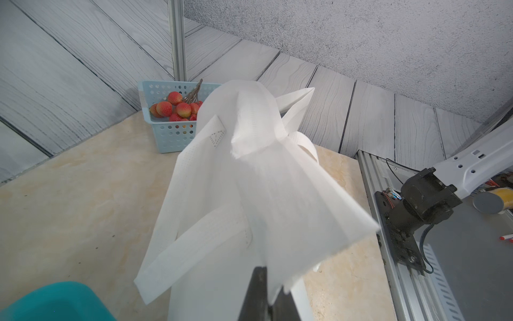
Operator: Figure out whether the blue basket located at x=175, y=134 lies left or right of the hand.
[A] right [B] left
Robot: B
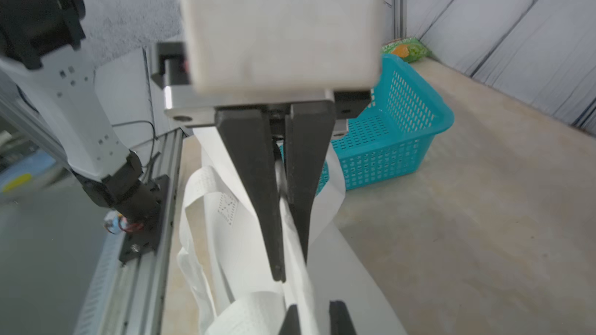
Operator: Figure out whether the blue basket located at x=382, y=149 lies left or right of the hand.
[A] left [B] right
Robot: B
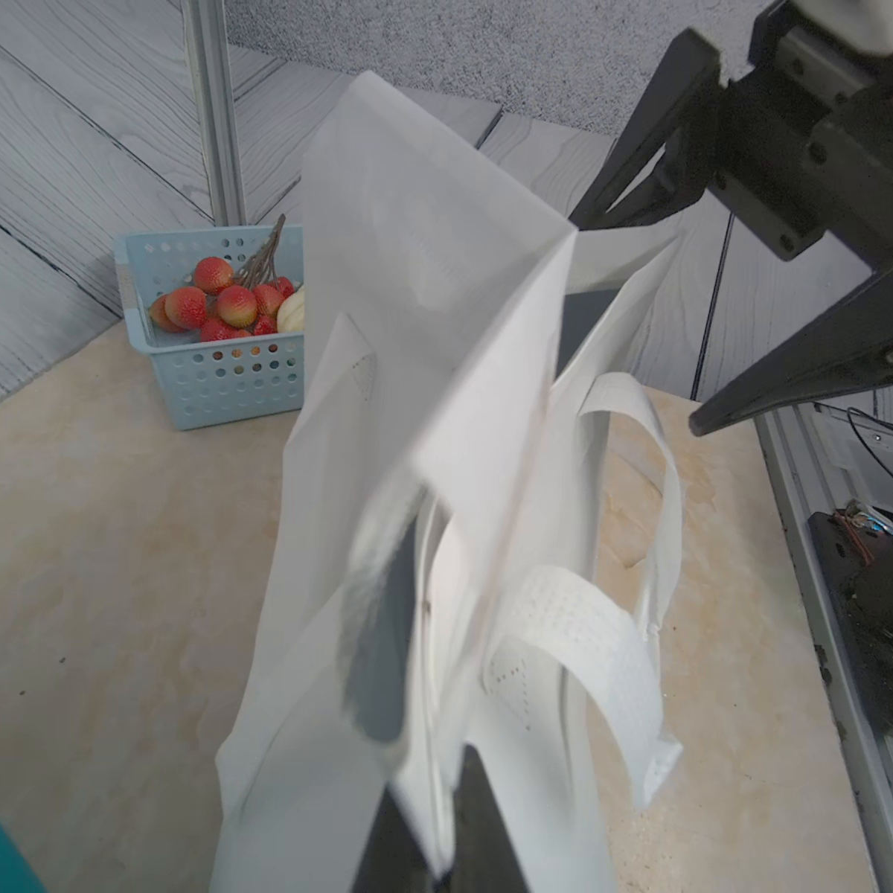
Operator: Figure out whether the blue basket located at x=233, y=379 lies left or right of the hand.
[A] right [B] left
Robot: B
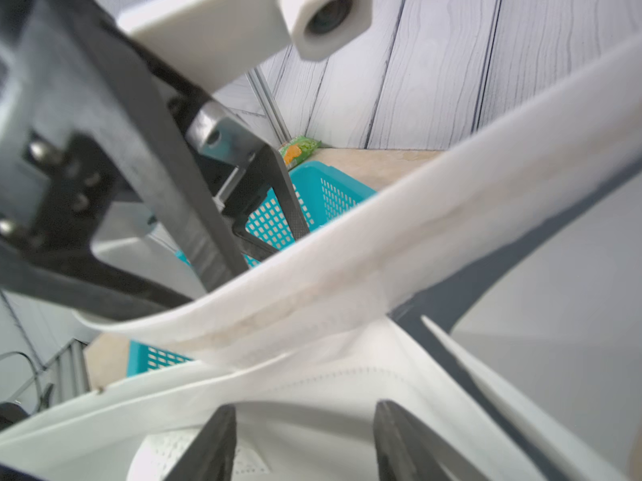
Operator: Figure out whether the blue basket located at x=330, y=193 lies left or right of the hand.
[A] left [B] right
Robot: B
